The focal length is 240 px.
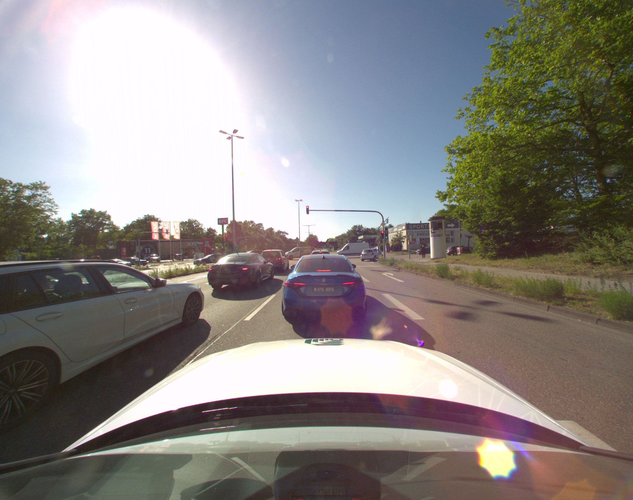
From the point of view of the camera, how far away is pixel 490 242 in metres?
14.5

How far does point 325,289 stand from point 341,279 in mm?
374

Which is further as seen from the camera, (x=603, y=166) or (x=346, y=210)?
(x=346, y=210)

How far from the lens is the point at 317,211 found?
24.7 m

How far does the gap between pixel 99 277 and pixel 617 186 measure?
687 inches

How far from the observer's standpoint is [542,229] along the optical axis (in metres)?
12.4

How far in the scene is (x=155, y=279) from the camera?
4065 mm

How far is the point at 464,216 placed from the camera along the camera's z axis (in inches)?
686

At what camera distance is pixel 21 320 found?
86.3 inches

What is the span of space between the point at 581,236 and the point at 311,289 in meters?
12.9

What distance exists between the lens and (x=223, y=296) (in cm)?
791

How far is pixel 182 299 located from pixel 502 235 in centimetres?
1691

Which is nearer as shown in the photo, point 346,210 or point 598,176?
point 598,176

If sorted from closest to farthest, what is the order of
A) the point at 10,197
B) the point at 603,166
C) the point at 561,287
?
the point at 561,287
the point at 603,166
the point at 10,197

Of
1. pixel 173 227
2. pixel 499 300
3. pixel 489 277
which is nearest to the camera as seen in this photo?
pixel 499 300

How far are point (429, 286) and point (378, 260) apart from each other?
16404 mm

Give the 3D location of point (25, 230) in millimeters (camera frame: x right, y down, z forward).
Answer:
(-24994, -1485, 20062)

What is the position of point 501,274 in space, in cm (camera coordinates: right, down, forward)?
(749, 104, 980)

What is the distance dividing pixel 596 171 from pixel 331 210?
716 inches

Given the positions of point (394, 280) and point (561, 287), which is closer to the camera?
point (561, 287)

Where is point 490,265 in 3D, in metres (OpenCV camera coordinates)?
(9.92, 0.97, 13.89)

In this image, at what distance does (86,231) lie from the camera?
7224 cm

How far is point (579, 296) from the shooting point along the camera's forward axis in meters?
5.98
